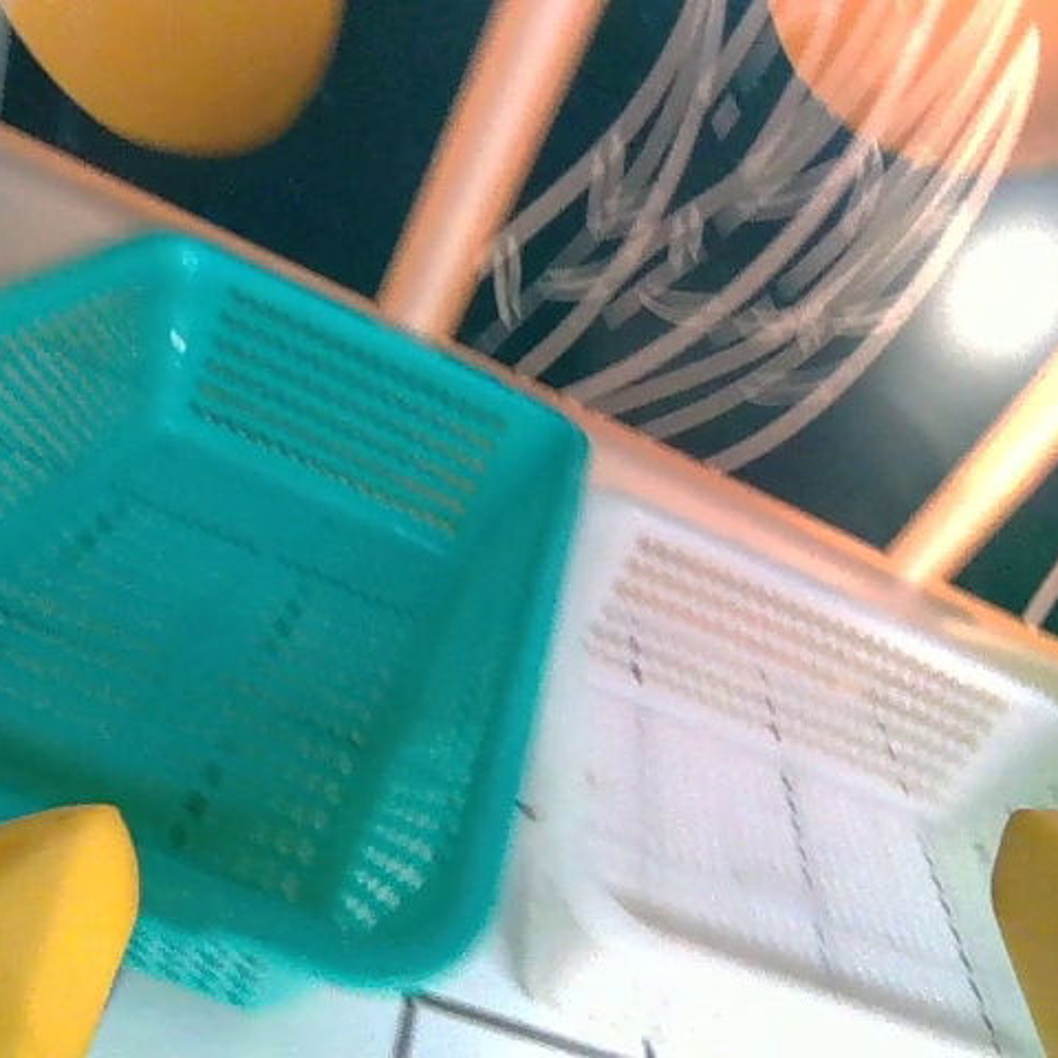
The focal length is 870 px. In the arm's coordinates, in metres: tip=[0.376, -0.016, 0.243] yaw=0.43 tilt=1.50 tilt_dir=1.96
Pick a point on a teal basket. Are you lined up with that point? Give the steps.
Teal basket: pixel (181, 638)
Spot straight below the gripper: below the image
Gap right in the image ≈ -0.076 m
Gap up in the image ≈ 0.243 m
Image right, in the arm's axes = (cos(yaw), sin(yaw)) = (cos(0.43), sin(0.43)) = (0.909, 0.417)
Image up, in the arm's axes = (-sin(yaw), cos(yaw)) = (-0.417, 0.909)
Move = gap right * image right + gap up * image up = -0.076 * (0.909, 0.417) + 0.243 * (-0.417, 0.909) = (-0.170, 0.189) m
Target = tip + move = (0.376, -0.016) + (-0.170, 0.189) = (0.206, 0.173) m
Distance to move = sqrt((-0.170)^2 + 0.189^2) = 0.254 m
Lined up (within 0.02 m)? 0.254 >= 0.02, so no
